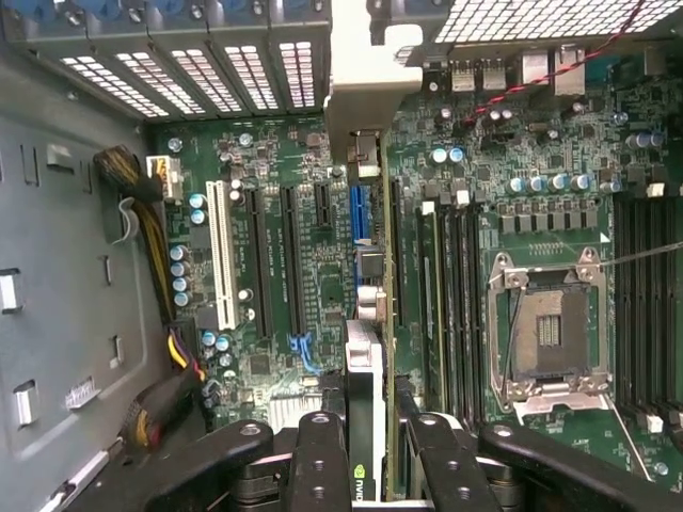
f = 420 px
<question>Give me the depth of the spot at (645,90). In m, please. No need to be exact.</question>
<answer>0.26</answer>
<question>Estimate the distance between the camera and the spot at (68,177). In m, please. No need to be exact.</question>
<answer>0.17</answer>
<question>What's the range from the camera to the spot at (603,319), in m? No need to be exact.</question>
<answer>0.26</answer>
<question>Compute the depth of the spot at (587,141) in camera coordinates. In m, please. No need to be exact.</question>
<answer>0.26</answer>
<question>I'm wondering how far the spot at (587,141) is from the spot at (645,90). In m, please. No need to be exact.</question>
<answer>0.05</answer>
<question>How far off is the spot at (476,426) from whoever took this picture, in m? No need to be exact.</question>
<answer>0.26</answer>
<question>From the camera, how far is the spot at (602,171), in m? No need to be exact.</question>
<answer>0.26</answer>
